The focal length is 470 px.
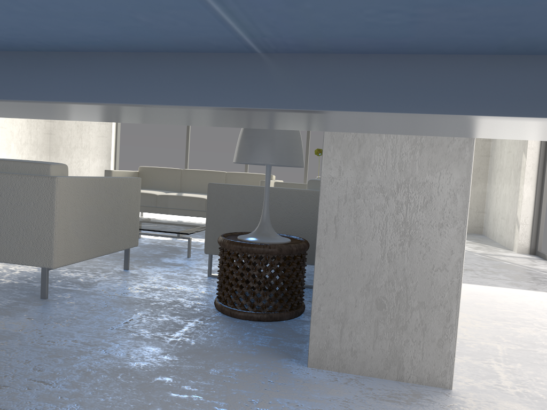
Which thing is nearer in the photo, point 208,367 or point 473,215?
point 208,367

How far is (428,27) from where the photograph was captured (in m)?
0.23

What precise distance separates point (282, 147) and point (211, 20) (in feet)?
6.32

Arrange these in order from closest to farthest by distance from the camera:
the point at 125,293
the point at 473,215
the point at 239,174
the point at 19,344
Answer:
the point at 19,344, the point at 125,293, the point at 239,174, the point at 473,215

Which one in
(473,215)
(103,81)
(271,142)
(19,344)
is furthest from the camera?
(473,215)

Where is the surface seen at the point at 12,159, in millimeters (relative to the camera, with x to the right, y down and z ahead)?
(-1313, -227, 2383)

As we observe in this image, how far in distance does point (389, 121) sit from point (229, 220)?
8.42ft

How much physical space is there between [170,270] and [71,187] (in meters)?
0.98

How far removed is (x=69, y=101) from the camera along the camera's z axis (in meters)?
0.34

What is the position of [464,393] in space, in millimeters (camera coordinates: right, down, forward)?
(623, 614, 1545)

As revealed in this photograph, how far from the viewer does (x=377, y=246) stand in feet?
5.23

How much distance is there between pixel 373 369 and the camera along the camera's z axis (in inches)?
63.8

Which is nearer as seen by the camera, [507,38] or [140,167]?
[507,38]

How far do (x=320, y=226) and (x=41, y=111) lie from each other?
128 centimetres

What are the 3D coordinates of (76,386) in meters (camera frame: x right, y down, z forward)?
(-0.59, 0.55, 1.42)

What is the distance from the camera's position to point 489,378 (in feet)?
5.49

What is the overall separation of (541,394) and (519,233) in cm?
378

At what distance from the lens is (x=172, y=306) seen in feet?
7.52

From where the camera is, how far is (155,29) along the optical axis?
268 mm

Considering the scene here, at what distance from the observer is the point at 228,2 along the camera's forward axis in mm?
218

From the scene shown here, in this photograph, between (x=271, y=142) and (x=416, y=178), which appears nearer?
(x=416, y=178)

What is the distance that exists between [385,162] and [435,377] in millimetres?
734

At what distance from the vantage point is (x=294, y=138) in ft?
7.23
